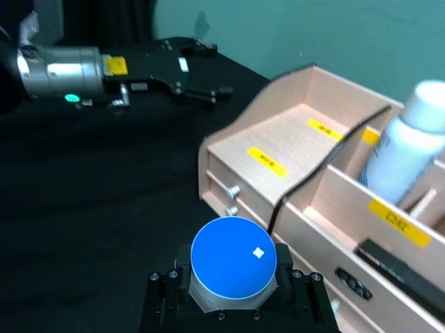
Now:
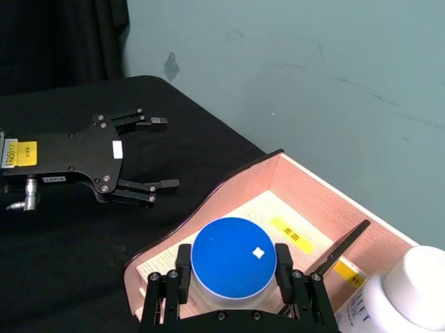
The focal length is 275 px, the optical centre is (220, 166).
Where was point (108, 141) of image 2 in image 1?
[176, 58]
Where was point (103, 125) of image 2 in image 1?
[170, 47]
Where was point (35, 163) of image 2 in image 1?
[126, 72]
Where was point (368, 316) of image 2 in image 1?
[390, 141]
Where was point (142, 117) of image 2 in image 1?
[198, 43]
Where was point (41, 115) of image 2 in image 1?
hidden
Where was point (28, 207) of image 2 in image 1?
[125, 104]
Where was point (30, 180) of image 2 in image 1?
[123, 85]
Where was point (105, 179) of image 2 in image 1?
[177, 84]
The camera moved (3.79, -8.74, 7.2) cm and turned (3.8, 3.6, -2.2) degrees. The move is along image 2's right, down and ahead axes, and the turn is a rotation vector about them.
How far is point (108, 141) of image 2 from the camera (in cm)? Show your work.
Match in image 1: (176, 58)
Lens distortion: small
Corrected for the turn = (176, 58) rotated by (-3.8, -3.6, 2.2) degrees = (163, 76)
Disparity in y = 76 - 141 = -65 px
Pixels from centre = 76 - 166 = -90 px
Depth = (focal length * move down - pixels from centre * move ahead) / disparity = (275 * (-8.74) - (-90) * 7.2) / (-65) = (-2403.5 - (-648)) / (-65) = -1755.5 / (-65) = 27.0 cm
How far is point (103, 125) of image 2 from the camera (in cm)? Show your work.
Match in image 1: (170, 47)
Lens distortion: small
Corrected for the turn = (170, 47) rotated by (-3.8, -3.6, 2.2) degrees = (158, 65)
Disparity in y = 65 - 125 = -60 px
Pixels from centre = 65 - 166 = -101 px
Depth = (focal length * move down - pixels from centre * move ahead) / disparity = (275 * (-8.74) - (-101) * 7.2) / (-60) = (-2403.5 - (-727.2)) / (-60) = -1676.3 / (-60) = 27.9 cm
